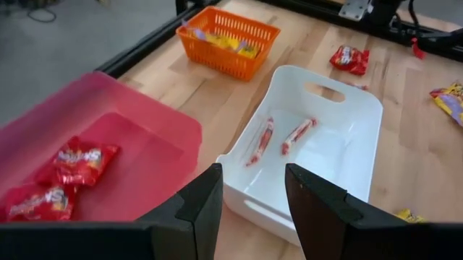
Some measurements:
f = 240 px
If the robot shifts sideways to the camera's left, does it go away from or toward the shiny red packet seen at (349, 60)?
away from
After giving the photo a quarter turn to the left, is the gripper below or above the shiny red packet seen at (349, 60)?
below
